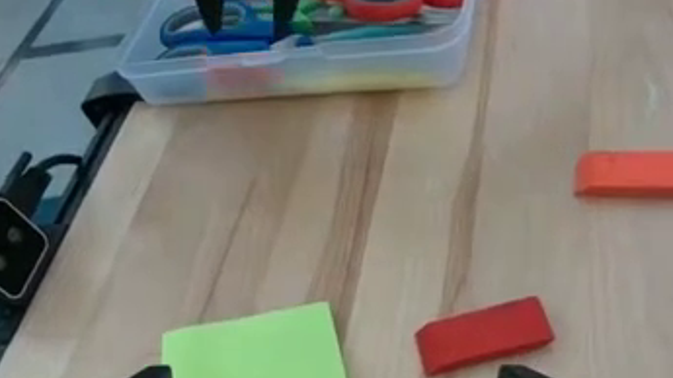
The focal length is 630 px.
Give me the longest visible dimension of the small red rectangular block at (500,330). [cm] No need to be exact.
5 cm.

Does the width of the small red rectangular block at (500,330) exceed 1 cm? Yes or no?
Yes.

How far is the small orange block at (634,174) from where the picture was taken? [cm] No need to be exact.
26 cm.

